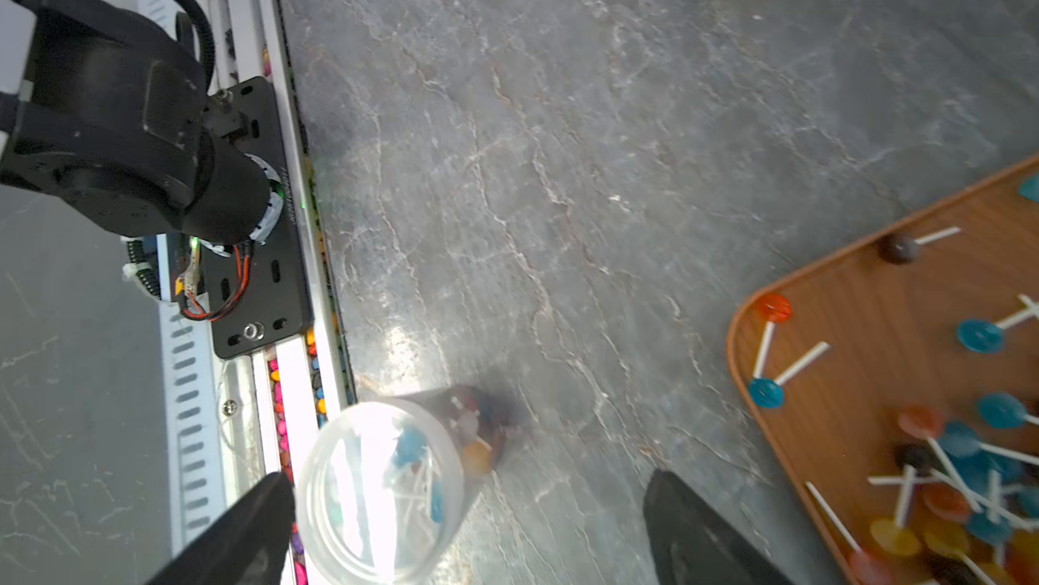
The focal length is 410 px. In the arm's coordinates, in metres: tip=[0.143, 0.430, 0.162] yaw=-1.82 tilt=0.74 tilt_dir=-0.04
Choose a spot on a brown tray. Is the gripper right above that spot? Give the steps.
Brown tray: pixel (885, 312)
Where the gripper would land: (515, 431)
Gap right in the image ~ 0.193 m
Gap up in the image ~ 0.060 m
Image right, in the arm's axes = (cos(yaw), sin(yaw)) = (cos(-1.82), sin(-1.82)) = (-0.247, -0.969)
Image up, in the arm's axes = (-sin(yaw), cos(yaw)) = (0.969, -0.247)
Move = gap right * image right + gap up * image up = 0.193 * (-0.247, -0.969) + 0.060 * (0.969, -0.247) = (0.010, -0.202) m
Goal = tip + move = (0.143, 0.430) + (0.010, -0.202) = (0.153, 0.228) m
Distance to move = sqrt(0.010**2 + (-0.202)**2) = 0.202 m
Lined up (within 0.02 m)? 0.202 >= 0.02, so no
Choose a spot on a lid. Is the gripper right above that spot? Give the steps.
Lid: pixel (380, 482)
Where the gripper would land: (515, 431)
Gap right in the image ~ -0.035 m
Gap up in the image ~ -0.005 m
Image right, in the arm's axes = (cos(yaw), sin(yaw)) = (cos(-1.82), sin(-1.82)) = (-0.247, -0.969)
Image up, in the arm's axes = (-sin(yaw), cos(yaw)) = (0.969, -0.247)
Move = gap right * image right + gap up * image up = -0.035 * (-0.247, -0.969) + (-0.005) * (0.969, -0.247) = (0.004, 0.035) m
Goal = tip + move = (0.143, 0.430) + (0.004, 0.035) = (0.147, 0.465) m
Distance to move = sqrt(0.004**2 + 0.035**2) = 0.035 m
Lined up (within 0.02 m)? 0.035 >= 0.02, so no
